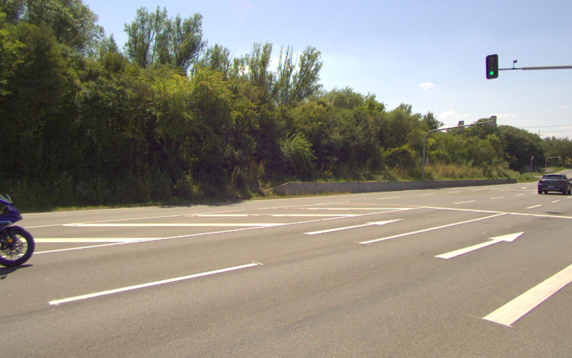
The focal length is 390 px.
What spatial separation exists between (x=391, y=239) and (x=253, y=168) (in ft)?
60.8

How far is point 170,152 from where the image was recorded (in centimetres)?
2183

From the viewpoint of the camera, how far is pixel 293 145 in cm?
2893

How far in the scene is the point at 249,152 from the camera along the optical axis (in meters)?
26.9

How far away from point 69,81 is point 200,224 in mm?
12213

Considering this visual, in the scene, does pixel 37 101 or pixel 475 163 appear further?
pixel 475 163

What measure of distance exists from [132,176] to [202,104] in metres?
5.44

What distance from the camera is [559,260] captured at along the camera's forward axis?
22.6ft

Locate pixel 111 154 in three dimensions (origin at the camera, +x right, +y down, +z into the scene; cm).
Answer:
(-882, -119, 1913)

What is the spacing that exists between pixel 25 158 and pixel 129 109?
5.38 m

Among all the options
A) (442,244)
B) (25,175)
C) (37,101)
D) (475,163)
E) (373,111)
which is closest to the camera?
(442,244)

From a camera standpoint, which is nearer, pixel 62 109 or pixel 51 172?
pixel 51 172

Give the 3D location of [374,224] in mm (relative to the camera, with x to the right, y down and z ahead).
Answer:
(2458, 1209, 10977)

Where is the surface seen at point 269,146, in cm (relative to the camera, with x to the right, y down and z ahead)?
(-122, -221, 2770)

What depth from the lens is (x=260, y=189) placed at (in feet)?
80.4

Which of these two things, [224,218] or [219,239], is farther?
[224,218]

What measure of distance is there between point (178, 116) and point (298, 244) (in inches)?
543

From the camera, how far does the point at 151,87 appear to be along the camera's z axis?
1983 cm

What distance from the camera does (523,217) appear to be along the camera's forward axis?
13131 mm

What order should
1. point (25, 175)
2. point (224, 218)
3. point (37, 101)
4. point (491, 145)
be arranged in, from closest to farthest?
point (224, 218), point (25, 175), point (37, 101), point (491, 145)

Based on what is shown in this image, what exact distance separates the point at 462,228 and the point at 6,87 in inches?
706

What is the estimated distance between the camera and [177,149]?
70.9 ft

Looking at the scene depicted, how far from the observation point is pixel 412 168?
138 ft
